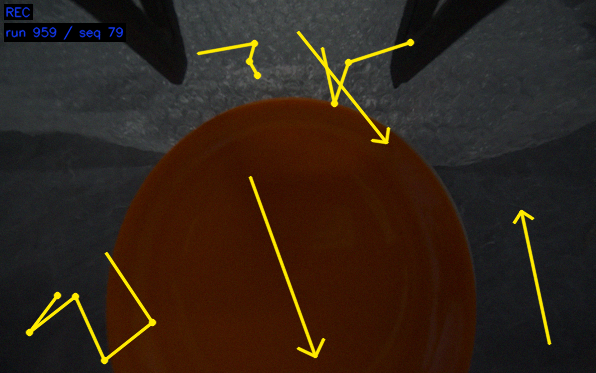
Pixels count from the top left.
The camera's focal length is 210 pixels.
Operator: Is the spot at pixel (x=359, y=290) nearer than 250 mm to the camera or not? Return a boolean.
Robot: true
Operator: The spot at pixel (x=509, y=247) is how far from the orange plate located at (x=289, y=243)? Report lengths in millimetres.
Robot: 117
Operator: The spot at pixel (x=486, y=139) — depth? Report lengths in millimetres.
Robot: 126
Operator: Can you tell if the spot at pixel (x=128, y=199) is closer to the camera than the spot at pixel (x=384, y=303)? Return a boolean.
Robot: false
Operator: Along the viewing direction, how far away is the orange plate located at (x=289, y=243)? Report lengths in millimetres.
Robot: 108
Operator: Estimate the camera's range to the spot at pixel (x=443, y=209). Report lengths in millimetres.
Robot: 95
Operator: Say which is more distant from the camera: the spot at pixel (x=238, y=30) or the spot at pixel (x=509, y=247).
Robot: spot at pixel (x=238, y=30)
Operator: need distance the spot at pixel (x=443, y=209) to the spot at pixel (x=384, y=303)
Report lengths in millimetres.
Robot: 49
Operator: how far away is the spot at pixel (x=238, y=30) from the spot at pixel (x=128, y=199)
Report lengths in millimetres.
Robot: 135
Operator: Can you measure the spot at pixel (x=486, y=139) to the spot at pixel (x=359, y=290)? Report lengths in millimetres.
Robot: 115
